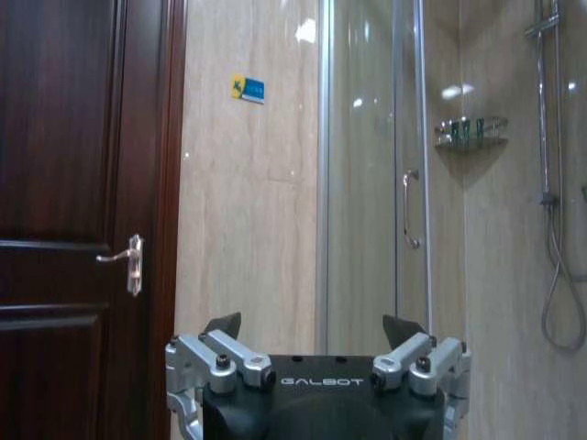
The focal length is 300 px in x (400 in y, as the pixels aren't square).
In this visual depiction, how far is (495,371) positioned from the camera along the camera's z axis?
1307 mm

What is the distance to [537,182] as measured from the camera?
124.3cm

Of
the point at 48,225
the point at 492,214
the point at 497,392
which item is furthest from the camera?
the point at 492,214

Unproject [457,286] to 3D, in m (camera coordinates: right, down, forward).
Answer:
(0.752, 0.244, 1.447)

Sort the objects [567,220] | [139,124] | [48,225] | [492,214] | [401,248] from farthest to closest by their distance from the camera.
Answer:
[492,214], [567,220], [139,124], [48,225], [401,248]

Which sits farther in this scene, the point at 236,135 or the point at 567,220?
the point at 567,220

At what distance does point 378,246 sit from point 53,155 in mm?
985

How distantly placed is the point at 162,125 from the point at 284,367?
925 millimetres

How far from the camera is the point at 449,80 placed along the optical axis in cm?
153.8

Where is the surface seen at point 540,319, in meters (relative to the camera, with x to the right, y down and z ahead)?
(0.946, 0.299, 1.186)

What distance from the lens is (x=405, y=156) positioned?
32.12 inches

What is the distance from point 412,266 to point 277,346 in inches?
20.22

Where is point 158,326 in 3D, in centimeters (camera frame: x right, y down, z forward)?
(-42.0, 23.6, 86.8)

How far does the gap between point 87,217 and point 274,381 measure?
101.3 cm

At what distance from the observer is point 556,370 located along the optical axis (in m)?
1.129

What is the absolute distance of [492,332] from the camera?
1.337 m

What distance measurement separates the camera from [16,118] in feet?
2.779

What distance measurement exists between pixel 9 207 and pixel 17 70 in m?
0.298

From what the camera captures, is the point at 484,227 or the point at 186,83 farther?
the point at 484,227

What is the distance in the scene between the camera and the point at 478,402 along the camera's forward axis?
4.418ft

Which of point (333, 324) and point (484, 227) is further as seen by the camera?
point (484, 227)

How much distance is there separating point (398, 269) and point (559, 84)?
98.6 cm

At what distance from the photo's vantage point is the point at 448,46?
61.08 inches
